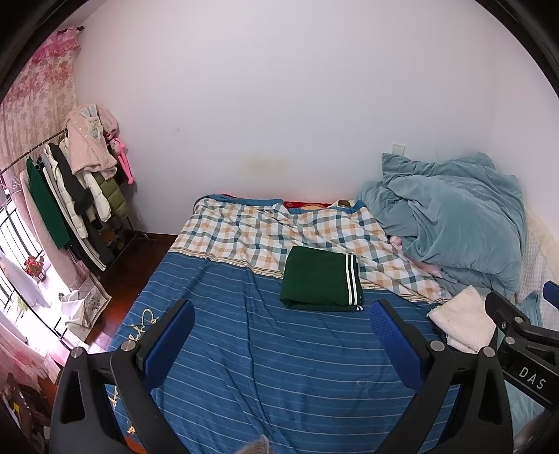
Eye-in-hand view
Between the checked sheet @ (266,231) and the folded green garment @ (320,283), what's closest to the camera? folded green garment
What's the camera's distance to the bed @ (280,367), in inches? 23.4
